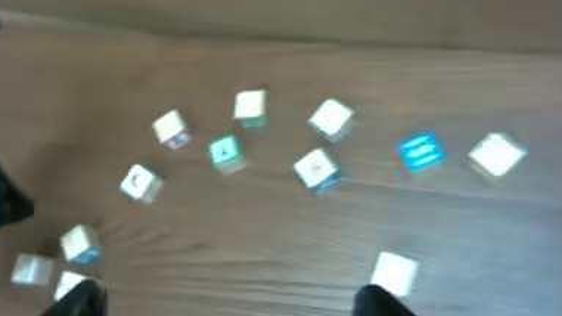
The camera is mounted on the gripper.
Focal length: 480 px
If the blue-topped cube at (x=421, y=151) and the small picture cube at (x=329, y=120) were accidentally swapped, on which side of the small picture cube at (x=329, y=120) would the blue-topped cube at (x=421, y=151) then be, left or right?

left

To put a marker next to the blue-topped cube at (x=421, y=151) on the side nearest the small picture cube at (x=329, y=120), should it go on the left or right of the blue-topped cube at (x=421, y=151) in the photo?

left

